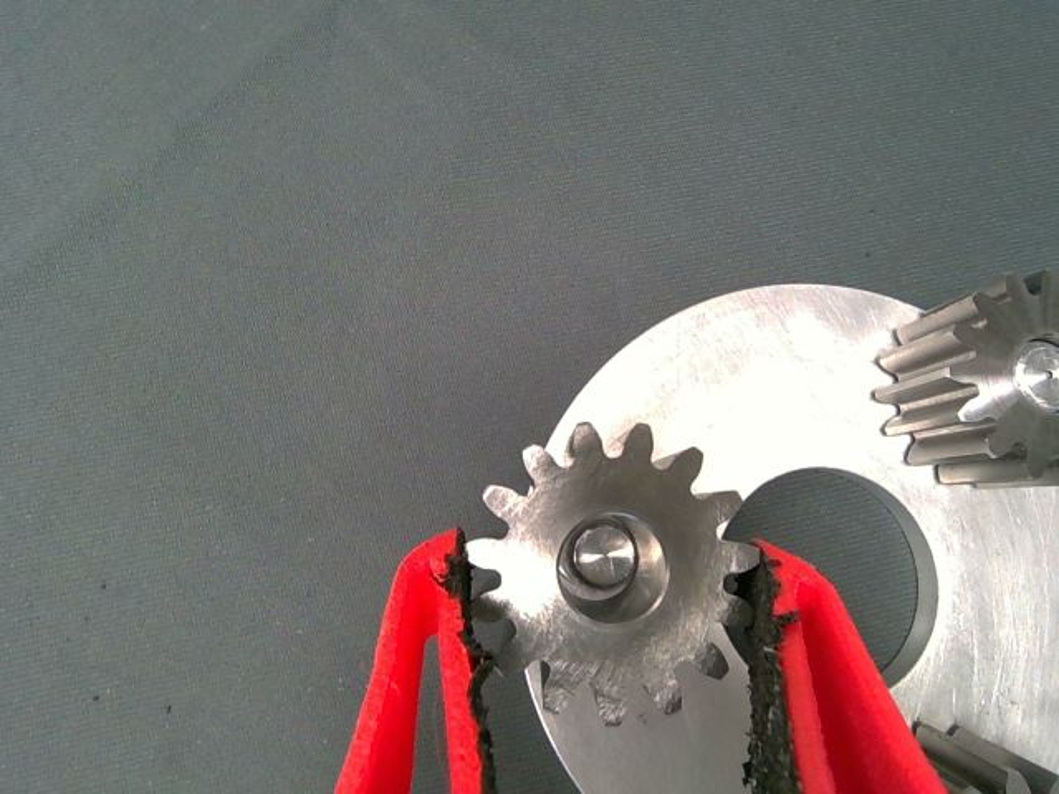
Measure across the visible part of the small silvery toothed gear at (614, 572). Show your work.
Physical size ≈ 3.8 cm
Endpoints: (569, 444), (664, 711)
Size in pixels = √((664 − 569)² + (711 − 444)²) = 283 px
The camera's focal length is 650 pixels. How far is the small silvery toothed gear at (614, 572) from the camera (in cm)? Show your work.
Depth = focal length × physical size / size in pixels = 650 × 3.8 / 283 = 8.7 cm
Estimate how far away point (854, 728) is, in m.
0.069
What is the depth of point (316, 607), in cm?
14.0
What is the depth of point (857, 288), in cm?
15.9
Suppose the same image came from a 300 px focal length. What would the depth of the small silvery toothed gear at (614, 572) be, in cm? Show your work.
Depth = focal length × physical size / size in pixels = 300 × 3.8 / 283 = 4.0 cm
